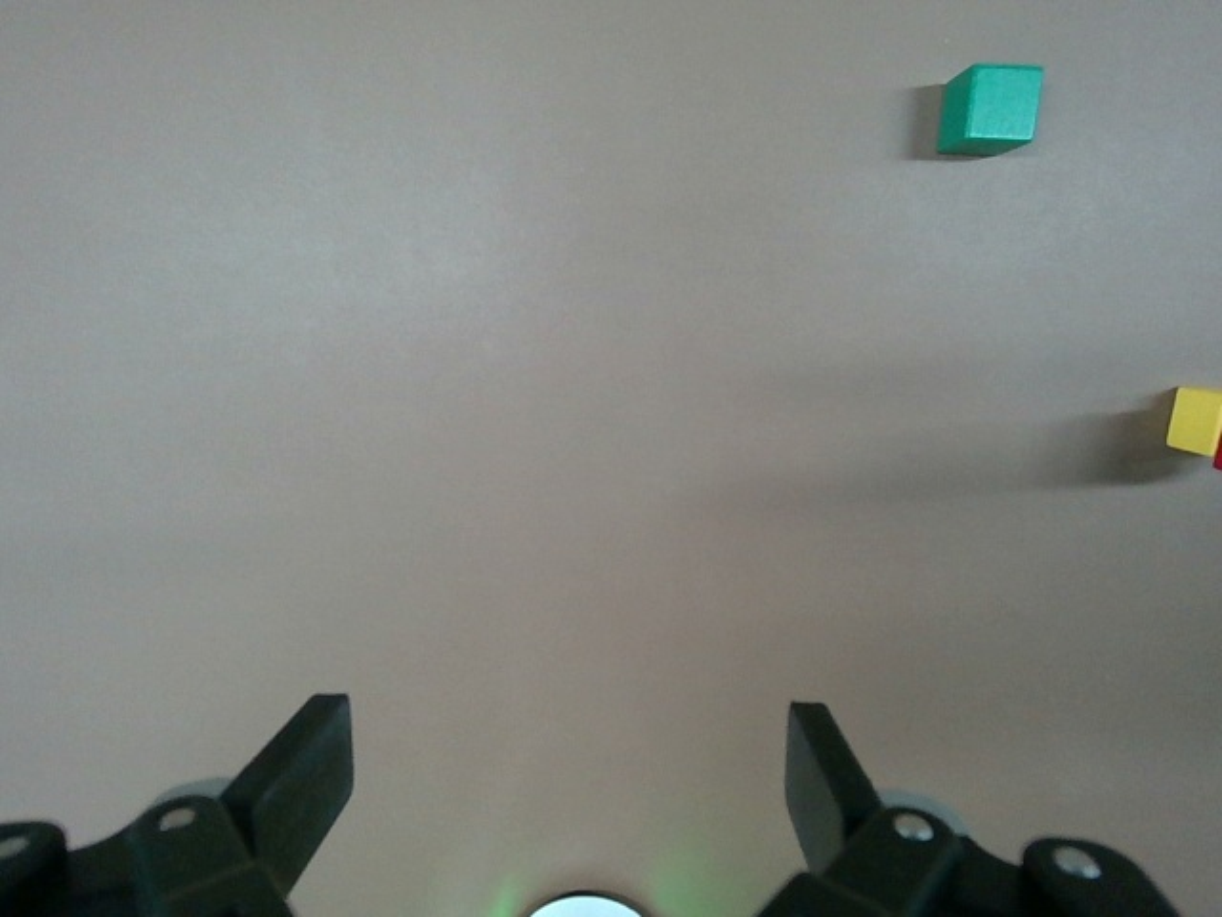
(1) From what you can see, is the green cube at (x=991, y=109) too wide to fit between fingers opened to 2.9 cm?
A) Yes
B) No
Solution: A
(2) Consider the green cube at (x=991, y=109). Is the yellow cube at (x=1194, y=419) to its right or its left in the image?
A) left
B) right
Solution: B
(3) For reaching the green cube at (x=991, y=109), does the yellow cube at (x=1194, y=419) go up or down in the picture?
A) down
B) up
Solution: B
